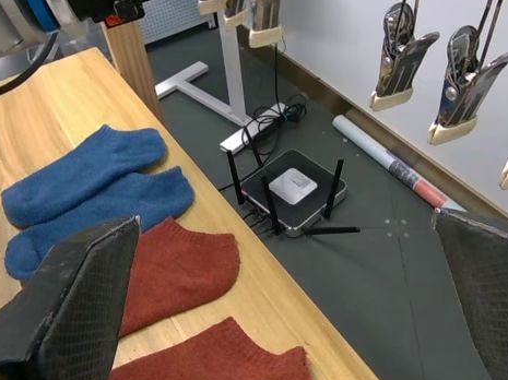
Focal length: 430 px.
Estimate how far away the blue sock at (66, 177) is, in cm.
44.5
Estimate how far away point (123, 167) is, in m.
0.453
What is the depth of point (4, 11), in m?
0.265
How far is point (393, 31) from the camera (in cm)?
20.7
